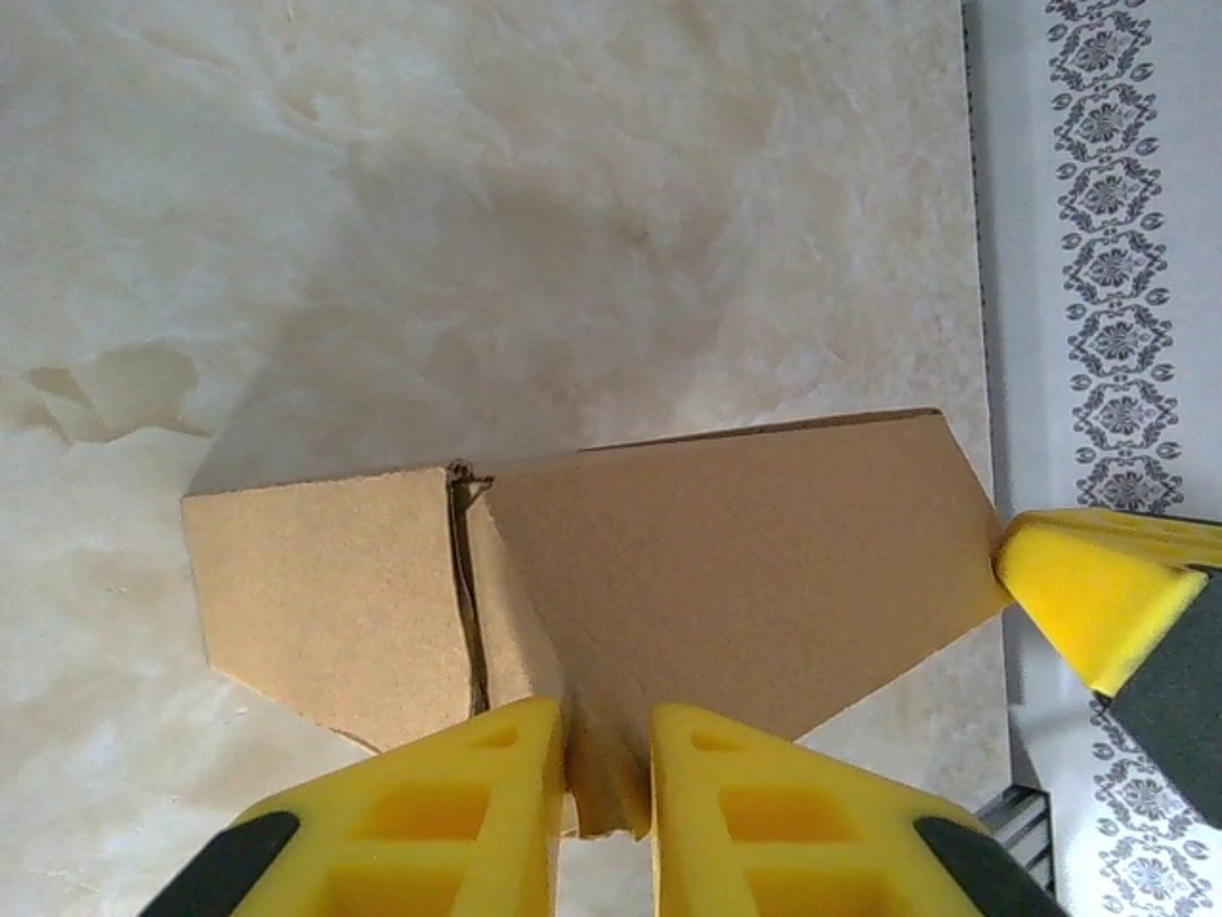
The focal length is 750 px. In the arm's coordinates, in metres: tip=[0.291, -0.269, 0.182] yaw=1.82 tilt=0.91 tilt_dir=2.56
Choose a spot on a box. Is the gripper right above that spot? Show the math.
Box: at (760, 574)
Where the gripper would land: (393, 680)
Gap right in the image: about 0.052 m
Gap up in the image: about 0.019 m
Image right, in the arm's axes = (cos(yaw), sin(yaw)) = (cos(1.82), sin(1.82)) = (-0.247, 0.969)
Image up, in the arm's axes = (-sin(yaw), cos(yaw)) = (-0.969, -0.247)
Move = gap right * image right + gap up * image up = 0.052 * (-0.247, 0.969) + 0.019 * (-0.969, -0.247) = (-0.031, 0.046) m
Goal = tip + move = (0.291, -0.269) + (-0.031, 0.046) = (0.260, -0.223) m
Distance to move = sqrt((-0.031)^2 + 0.046^2) = 0.055 m
Lined up (within 0.02 m)? 0.055 >= 0.02, so no
